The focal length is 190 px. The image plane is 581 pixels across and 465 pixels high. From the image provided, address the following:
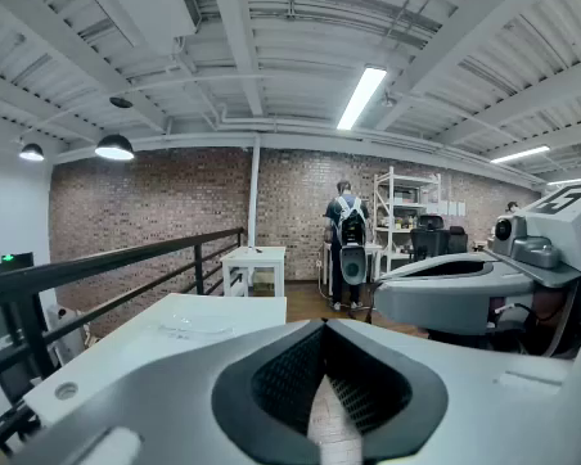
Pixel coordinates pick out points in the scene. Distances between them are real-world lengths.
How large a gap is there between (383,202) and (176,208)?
3501mm

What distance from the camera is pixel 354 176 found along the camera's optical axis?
3.106 m

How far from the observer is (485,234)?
3.081m

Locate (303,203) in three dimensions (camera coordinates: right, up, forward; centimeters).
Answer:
(21.7, 48.0, 317.9)

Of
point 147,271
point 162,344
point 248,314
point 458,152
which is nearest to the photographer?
point 162,344

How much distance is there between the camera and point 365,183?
3.103 meters

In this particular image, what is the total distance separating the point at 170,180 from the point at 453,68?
4.508 meters

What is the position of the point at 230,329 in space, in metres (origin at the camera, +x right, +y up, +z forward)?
(-0.216, -0.339, 0.646)

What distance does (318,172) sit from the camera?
3133 millimetres

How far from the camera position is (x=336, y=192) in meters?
3.138

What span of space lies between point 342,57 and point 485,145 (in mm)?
3609

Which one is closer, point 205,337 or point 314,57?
point 205,337

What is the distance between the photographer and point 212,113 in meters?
2.837

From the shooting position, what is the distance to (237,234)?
10.001ft

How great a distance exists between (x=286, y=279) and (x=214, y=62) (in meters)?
3.257

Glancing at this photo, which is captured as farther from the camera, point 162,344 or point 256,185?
point 256,185

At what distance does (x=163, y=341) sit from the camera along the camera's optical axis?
538 mm

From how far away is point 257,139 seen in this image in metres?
3.023

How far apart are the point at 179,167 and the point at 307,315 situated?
324.7 centimetres

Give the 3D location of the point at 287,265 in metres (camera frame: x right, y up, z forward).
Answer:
(-0.060, -0.552, 3.262)

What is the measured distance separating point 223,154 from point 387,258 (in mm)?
3186

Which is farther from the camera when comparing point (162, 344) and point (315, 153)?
point (315, 153)

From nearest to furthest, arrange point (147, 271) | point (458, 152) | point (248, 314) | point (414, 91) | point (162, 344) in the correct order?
point (162, 344)
point (248, 314)
point (414, 91)
point (458, 152)
point (147, 271)
